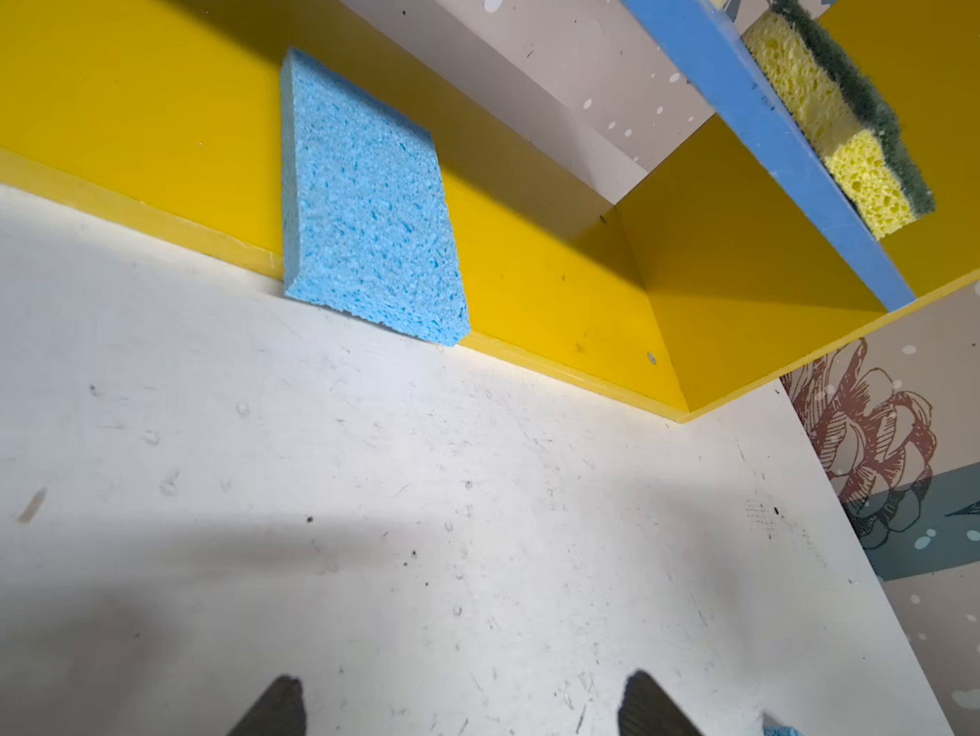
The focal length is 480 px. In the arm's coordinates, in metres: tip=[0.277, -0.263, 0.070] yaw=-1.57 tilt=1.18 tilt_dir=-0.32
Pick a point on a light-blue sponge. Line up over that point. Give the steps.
Light-blue sponge: at (370, 242)
Spot straight below the gripper: (328, 714)
Gap right in the image ≈ -0.020 m, ignoring height (the point only appears right of the landing spot because of the viewpoint)
Gap up in the image ≈ 0.148 m
Image right, in the arm's axes = (cos(yaw), sin(yaw)) = (cos(-1.57), sin(-1.57)) = (0.001, -1.000)
Image up, in the arm's axes = (-sin(yaw), cos(yaw)) = (1.000, 0.001)
Move = gap right × image right + gap up × image up = -0.020 × (0.001, -1.000) + 0.148 × (1.000, 0.001) = (0.148, 0.020) m
New position = tip + move = (0.277, -0.263) + (0.148, 0.020) = (0.425, -0.243) m
Length of the move = √(0.148² + 0.020²) = 0.149 m
Lined up before the move (within 0.02 m)? 0.149 ≥ 0.02, so no
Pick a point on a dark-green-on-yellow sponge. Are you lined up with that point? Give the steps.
Dark-green-on-yellow sponge: at (850, 123)
Spot straight below the gripper: (328, 714)
Gap right in the image ≈ 0.119 m
Gap up in the image ≈ 0.189 m
Image right, in the arm's axes = (cos(yaw), sin(yaw)) = (cos(-1.57), sin(-1.57)) = (0.001, -1.000)
Image up, in the arm's axes = (-sin(yaw), cos(yaw)) = (1.000, 0.001)
Move = gap right × image right + gap up × image up = 0.119 × (0.001, -1.000) + 0.189 × (1.000, 0.001) = (0.189, -0.119) m
New position = tip + move = (0.277, -0.263) + (0.189, -0.119) = (0.466, -0.382) m
Length of the move = √(0.189² + (-0.119)²) = 0.223 m
Lined up (within 0.02 m)? 0.223 ≥ 0.02, so no
